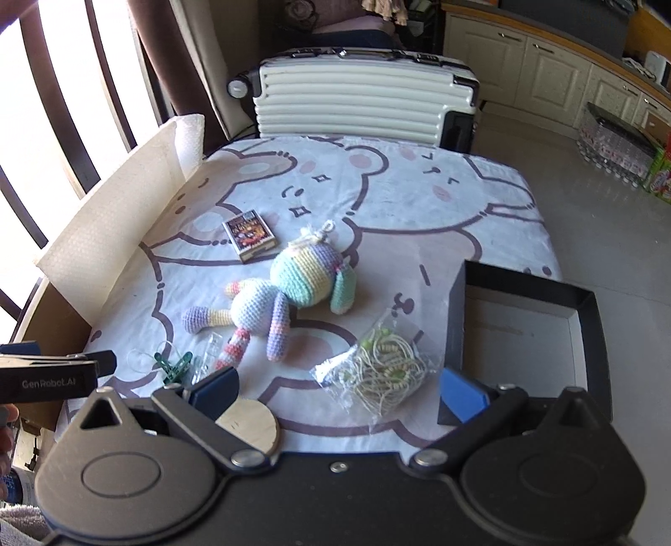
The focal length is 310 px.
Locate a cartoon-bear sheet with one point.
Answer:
(420, 198)

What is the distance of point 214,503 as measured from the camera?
4.0 cm

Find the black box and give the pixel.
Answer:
(457, 319)

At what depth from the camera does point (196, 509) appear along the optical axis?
0.122 ft

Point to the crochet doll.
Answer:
[289,290]

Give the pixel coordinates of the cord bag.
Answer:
(378, 370)

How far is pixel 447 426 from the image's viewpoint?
0.277m
